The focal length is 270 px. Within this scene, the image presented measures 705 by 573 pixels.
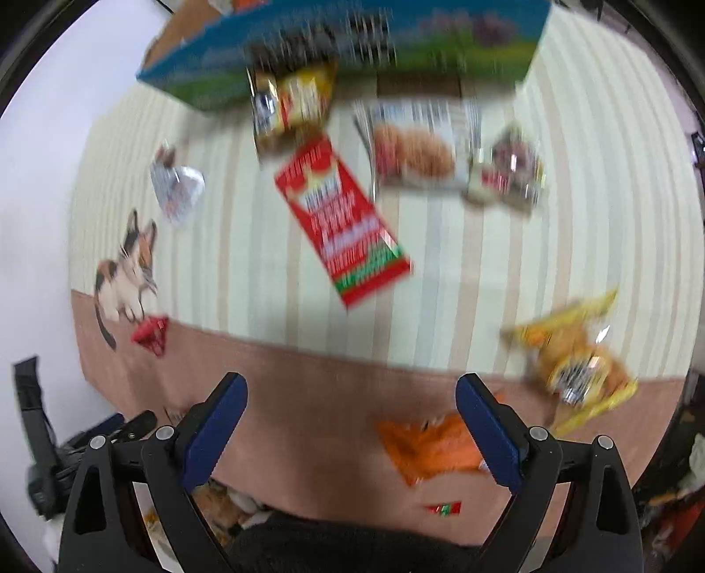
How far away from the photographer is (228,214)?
23.4cm

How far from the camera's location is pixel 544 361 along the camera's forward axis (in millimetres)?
157

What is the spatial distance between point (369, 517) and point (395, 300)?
253mm

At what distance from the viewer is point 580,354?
0.141 metres

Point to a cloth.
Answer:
(440, 287)

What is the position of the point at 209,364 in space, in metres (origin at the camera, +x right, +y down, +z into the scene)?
(-0.158, 0.072, 0.265)

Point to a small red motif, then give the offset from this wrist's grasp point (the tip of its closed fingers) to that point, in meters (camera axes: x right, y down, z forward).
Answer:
(152, 334), offset (-0.243, 0.007, 0.133)

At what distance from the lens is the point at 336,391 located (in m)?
0.226

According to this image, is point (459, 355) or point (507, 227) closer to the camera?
point (507, 227)

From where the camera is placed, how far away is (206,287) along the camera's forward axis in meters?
0.252

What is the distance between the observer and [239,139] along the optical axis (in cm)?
22.2

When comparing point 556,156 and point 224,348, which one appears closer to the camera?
point 556,156

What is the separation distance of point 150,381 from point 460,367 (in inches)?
16.15

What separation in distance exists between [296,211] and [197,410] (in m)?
0.173

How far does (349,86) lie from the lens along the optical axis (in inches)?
7.36

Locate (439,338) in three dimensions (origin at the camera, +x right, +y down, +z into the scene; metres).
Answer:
(0.065, 0.030, 0.198)

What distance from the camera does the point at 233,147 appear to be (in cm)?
22.4

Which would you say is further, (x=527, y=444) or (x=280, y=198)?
(x=280, y=198)

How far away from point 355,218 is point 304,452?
0.229 metres
